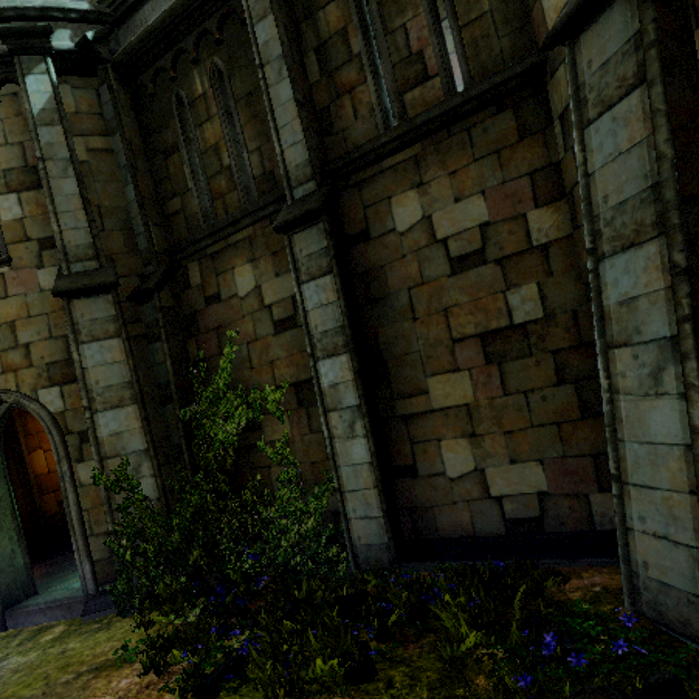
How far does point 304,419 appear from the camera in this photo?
789 cm

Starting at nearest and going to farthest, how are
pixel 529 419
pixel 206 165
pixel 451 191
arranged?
pixel 529 419, pixel 451 191, pixel 206 165

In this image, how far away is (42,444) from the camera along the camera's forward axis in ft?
48.4

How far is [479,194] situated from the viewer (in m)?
6.65

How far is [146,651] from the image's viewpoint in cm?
557

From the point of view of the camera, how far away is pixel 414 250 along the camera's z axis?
707 cm

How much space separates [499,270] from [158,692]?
6.09 m

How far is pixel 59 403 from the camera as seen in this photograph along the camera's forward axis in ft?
27.9

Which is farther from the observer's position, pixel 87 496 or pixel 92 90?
pixel 92 90

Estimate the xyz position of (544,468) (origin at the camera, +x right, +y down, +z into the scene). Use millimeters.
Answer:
(2411, 1498, 6061)

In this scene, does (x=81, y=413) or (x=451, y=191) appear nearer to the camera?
(x=451, y=191)

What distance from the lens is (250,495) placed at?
26.7ft

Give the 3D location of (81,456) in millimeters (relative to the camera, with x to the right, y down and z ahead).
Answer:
(-4647, 1878, 8354)

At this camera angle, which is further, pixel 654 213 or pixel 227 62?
pixel 227 62

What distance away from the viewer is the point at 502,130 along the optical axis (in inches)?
258

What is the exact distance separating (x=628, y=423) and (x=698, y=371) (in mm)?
802

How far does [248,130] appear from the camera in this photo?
856 centimetres

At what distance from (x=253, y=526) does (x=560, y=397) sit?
5130 millimetres

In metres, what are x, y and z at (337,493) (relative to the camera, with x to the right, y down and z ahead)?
(-0.18, 2.09, 6.93)

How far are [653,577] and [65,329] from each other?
9.18m

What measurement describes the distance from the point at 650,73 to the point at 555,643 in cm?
444

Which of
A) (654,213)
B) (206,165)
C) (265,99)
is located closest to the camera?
(654,213)

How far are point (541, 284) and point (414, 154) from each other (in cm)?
255
